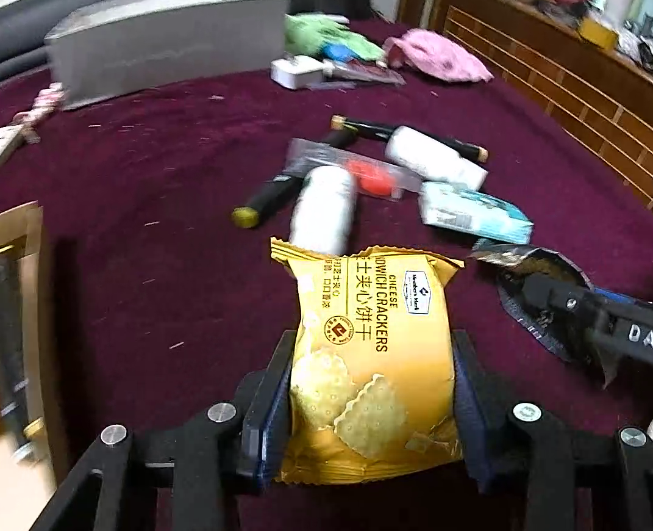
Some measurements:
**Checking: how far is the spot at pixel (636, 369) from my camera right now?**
0.194 metres

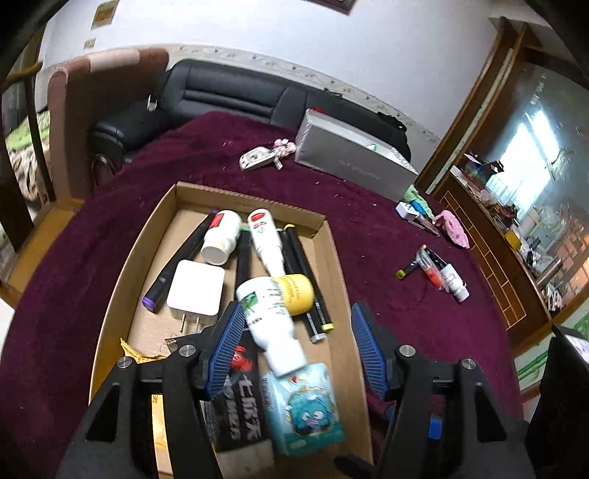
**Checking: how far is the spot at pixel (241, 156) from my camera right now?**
0.409 metres

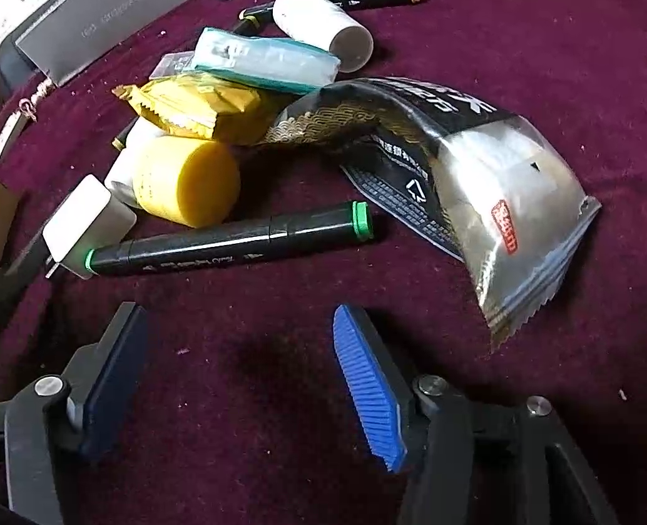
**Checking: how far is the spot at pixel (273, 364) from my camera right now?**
0.135 metres

